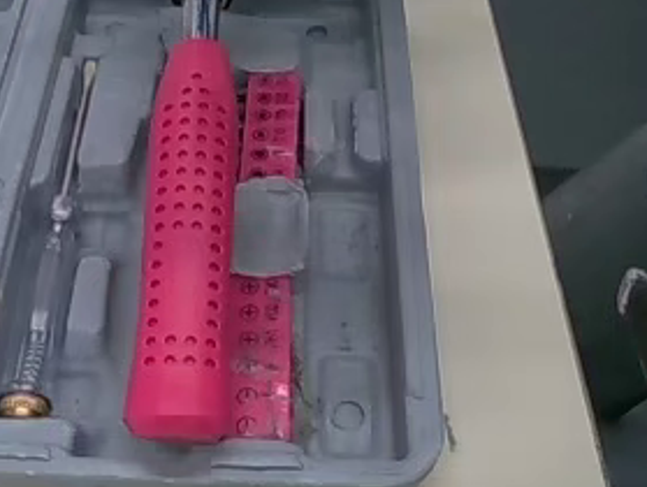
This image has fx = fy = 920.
the surface at column 481, row 427/the surface at column 198, row 413 farther from lens = The surface at column 481, row 427
the surface at column 117, row 147 ↔ the surface at column 35, row 195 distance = 0.028 m
distance camera to the surface at column 10, row 198 = 0.251 m
the surface at column 35, row 195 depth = 0.259 m
deeper of the surface at column 117, row 147 and the surface at column 580, row 235 = The surface at column 580, row 235
